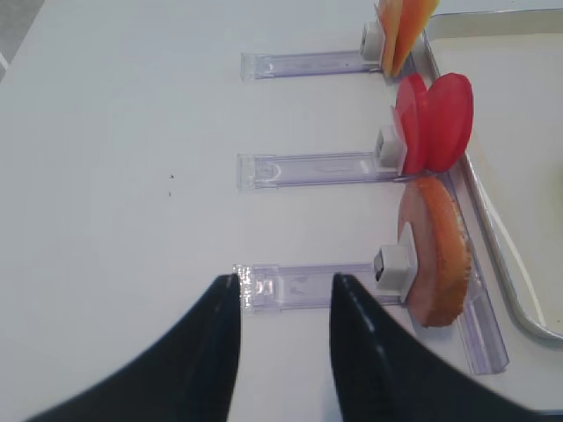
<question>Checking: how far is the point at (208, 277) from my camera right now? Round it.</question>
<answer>34cm</answer>
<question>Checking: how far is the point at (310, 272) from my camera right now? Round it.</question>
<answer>33cm</answer>
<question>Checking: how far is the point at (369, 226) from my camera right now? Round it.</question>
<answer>36cm</answer>
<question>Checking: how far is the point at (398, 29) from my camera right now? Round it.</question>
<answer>41cm</answer>
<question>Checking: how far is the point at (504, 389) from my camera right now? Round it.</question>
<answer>28cm</answer>
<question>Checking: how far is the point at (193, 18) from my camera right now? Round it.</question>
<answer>55cm</answer>
